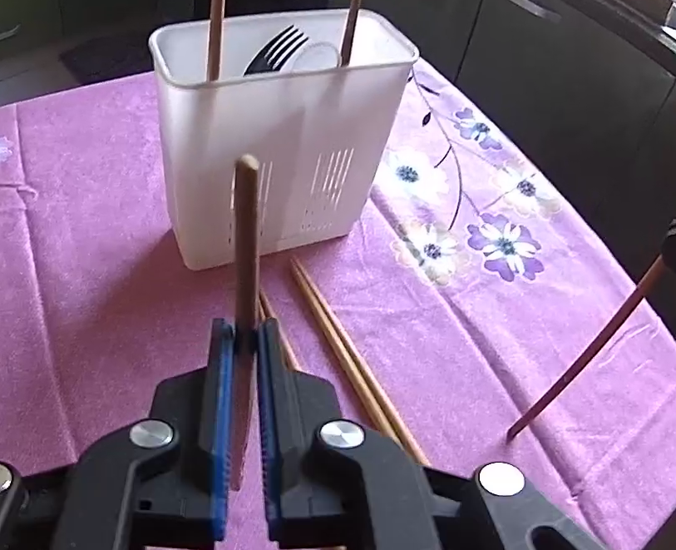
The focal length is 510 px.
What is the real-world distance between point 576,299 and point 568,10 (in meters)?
0.633

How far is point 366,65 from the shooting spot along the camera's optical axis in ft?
0.835

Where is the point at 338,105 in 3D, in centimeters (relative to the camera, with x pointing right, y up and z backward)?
(0.2, 9.2, -26.9)

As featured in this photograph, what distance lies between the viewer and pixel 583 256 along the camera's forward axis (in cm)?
43.4

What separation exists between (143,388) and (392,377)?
157 millimetres

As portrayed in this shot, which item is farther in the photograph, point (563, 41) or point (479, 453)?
point (563, 41)

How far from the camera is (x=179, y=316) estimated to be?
0.323 m

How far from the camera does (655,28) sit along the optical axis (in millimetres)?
696

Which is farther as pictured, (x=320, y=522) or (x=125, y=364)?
(x=125, y=364)

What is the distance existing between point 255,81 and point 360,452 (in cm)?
19.7

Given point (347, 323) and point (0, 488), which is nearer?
point (0, 488)

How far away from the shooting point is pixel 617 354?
0.377 m

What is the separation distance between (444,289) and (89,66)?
1.703 meters

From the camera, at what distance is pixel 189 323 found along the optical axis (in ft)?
1.055

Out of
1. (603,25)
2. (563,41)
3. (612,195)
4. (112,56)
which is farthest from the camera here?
(112,56)

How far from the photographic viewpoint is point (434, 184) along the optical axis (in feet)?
1.470

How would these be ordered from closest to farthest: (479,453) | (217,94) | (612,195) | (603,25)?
(217,94)
(479,453)
(603,25)
(612,195)

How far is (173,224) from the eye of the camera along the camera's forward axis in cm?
33.3

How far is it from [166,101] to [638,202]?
0.919 metres

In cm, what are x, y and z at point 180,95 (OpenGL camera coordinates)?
(-7.3, 8.5, -22.2)

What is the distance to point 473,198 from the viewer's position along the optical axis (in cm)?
44.7

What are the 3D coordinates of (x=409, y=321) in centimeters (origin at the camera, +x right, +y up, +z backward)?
(5.1, -3.3, -35.9)

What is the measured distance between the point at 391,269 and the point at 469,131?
0.212 metres
